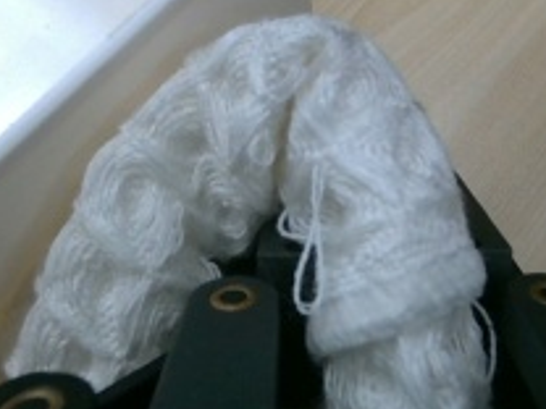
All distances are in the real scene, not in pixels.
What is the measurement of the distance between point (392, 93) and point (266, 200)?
0.081 ft

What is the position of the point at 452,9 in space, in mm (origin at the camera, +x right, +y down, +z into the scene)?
(81, -88, 246)

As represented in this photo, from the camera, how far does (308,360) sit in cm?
7.6

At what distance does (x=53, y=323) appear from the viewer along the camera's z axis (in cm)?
8.7

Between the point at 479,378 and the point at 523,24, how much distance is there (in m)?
0.214

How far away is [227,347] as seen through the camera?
0.066m

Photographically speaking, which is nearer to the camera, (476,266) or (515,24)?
(476,266)

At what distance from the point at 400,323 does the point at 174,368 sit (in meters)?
0.027

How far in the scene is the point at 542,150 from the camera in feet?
0.698

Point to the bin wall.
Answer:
(82,176)

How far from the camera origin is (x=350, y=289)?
7.1 centimetres

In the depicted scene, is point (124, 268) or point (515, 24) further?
point (515, 24)

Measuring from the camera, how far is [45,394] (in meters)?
0.064

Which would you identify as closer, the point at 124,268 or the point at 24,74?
the point at 124,268

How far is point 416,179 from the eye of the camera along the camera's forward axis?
7.5 cm

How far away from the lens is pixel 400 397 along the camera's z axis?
0.225 feet

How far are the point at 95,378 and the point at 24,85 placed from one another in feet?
0.679

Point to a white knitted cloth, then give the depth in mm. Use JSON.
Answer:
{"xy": [334, 166], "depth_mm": 77}

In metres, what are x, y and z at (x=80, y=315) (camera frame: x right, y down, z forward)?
(-0.028, 0.016, 0.086)
